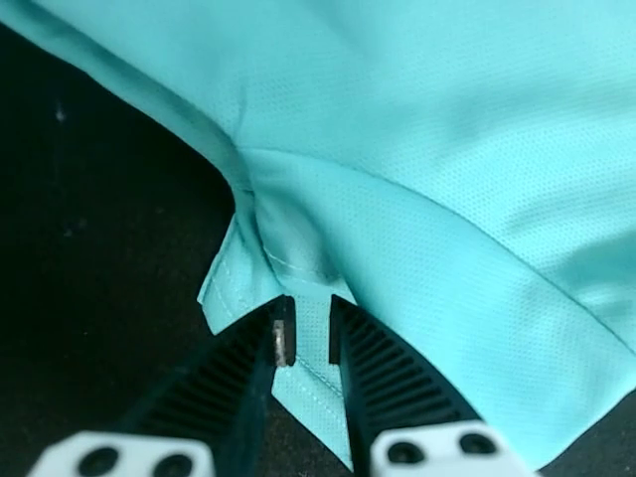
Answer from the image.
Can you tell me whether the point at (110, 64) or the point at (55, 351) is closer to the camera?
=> The point at (110, 64).
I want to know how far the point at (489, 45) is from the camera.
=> 5.1 in.
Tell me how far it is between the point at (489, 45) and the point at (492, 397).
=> 4.2 in.
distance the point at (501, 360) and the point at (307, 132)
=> 3.7 in.
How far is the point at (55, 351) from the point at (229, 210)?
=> 3.1 in.
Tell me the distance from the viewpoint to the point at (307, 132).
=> 5.2 in.
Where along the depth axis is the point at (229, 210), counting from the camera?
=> 5.6 in.
